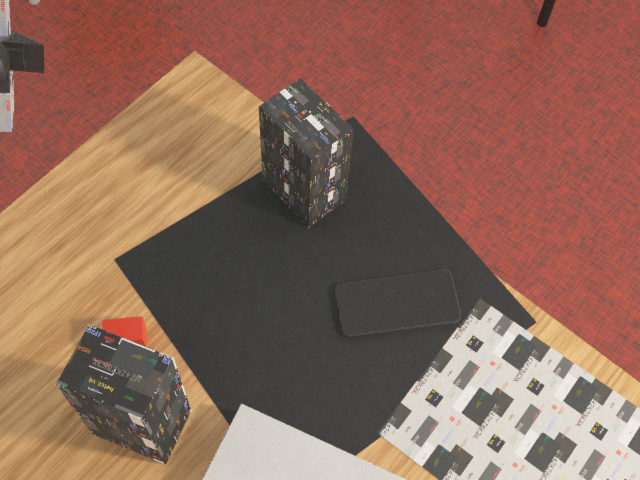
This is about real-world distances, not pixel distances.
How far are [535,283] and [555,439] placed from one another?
1094 millimetres

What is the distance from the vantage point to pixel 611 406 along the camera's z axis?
3.429ft

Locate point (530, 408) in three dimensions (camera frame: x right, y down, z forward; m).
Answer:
(0.241, 0.193, 1.041)

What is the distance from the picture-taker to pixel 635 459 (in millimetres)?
1018

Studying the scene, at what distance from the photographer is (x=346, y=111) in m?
2.291

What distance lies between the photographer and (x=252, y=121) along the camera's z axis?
1.212m

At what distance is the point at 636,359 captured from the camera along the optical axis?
6.597ft

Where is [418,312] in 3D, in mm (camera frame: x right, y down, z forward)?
(117, 86, 1083)

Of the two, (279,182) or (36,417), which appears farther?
(279,182)

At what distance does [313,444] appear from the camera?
3.212ft

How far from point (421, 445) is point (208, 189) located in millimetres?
415

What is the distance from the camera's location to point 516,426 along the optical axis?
40.60 inches

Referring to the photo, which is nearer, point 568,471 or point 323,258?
point 568,471

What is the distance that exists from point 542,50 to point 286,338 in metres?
1.588

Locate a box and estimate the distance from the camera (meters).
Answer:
(126, 393), 0.854 meters

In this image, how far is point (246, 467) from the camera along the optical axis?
0.966 metres

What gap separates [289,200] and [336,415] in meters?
0.274

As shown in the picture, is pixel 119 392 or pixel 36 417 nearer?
pixel 119 392
